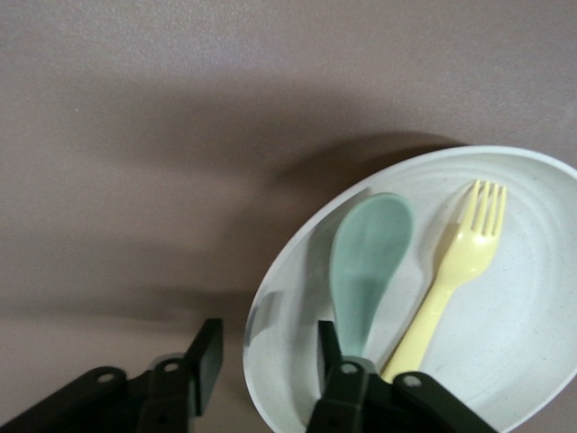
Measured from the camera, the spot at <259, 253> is 17.6 cm away.
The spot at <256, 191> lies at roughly 16.3 cm from the camera.
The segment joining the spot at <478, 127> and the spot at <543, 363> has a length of 16.0 cm.
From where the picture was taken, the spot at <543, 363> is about 21.9 cm away.
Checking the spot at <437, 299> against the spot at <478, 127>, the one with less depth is the spot at <478, 127>.
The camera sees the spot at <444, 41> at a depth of 15.0 cm.
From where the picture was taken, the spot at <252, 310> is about 16.0 cm away.
